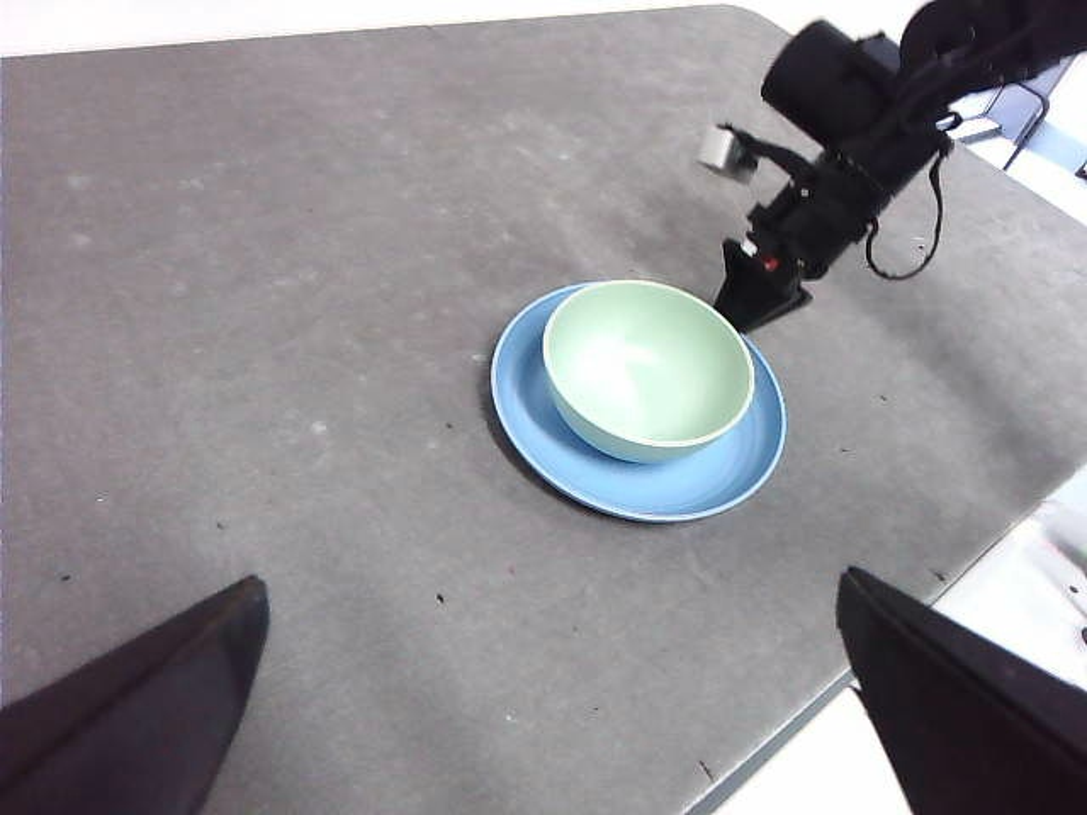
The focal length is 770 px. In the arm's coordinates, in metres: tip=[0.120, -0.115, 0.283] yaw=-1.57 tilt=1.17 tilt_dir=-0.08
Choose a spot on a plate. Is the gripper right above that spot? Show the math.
Plate: pixel (586, 476)
Spot straight below the gripper: below the picture
Gap right in the picture ≈ 0.065 m
Gap up in the picture ≈ 0.248 m
Picture right, in the arm's axes = (cos(yaw), sin(yaw)) = (cos(-1.57), sin(-1.57)) = (0.001, -1.000)
Picture up, in the arm's axes = (-sin(yaw), cos(yaw)) = (1.000, 0.001)
Move = gap right × picture right + gap up × picture up = 0.065 × (0.001, -1.000) + 0.248 × (1.000, 0.001) = (0.248, -0.065) m
Target = tip + move = (0.120, -0.115) + (0.248, -0.065) = (0.368, -0.180) m
Distance to move = √(0.248² + (-0.065)²) = 0.256 m
Lined up (within 0.02 m)? 0.256 ≥ 0.02, so no
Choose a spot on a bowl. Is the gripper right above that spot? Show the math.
Bowl: pixel (646, 365)
Spot straight below the gripper: below the picture
Gap right in the picture ≈ 0.108 m
Gap up in the picture ≈ 0.348 m
Picture right, in the arm's axes = (cos(yaw), sin(yaw)) = (cos(-1.57), sin(-1.57)) = (0.001, -1.000)
Picture up, in the arm's axes = (-sin(yaw), cos(yaw)) = (1.000, 0.001)
Move = gap right × picture right + gap up × picture up = 0.108 × (0.001, -1.000) + 0.348 × (1.000, 0.001) = (0.348, -0.108) m
Target = tip + move = (0.120, -0.115) + (0.348, -0.108) = (0.468, -0.223) m
Distance to move = √(0.348² + (-0.108)²) = 0.364 m
Lined up (within 0.02 m)? 0.364 ≥ 0.02, so no
